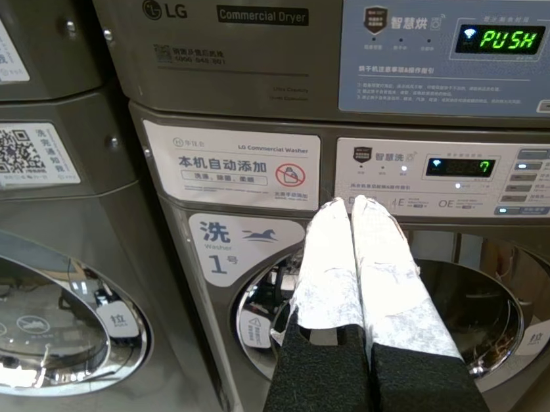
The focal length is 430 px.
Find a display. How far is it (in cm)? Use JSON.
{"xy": [483, 39], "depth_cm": 34.8}
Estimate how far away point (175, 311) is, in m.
0.751
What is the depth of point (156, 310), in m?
0.729
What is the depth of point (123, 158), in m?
0.524
